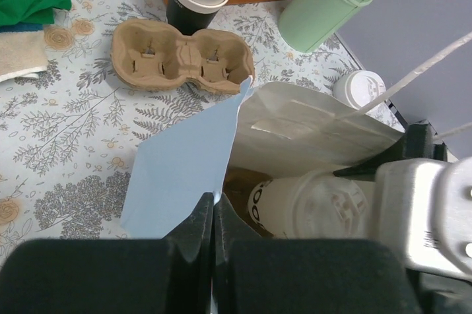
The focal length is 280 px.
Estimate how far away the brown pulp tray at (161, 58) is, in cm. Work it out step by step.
True size ≈ 21.5 cm
Edges: (111, 49), (253, 70)
Size in the image = sqrt((253 - 111)^2 + (70 - 49)^2) = 144 px
Distance from the camera = focal length * true size / size in the image = 280 * 21.5 / 144 = 41.8 cm
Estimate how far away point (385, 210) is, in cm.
11.3
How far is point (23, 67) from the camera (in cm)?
35.8
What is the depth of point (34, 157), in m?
0.36
